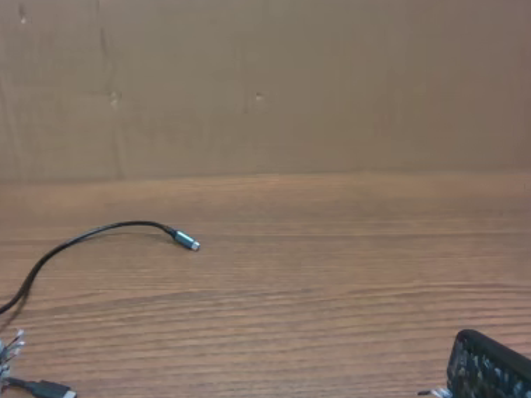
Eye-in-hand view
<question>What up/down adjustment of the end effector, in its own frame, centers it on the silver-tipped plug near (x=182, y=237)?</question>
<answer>down 0.177m</answer>
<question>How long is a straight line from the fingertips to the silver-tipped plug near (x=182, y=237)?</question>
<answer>0.385m</answer>
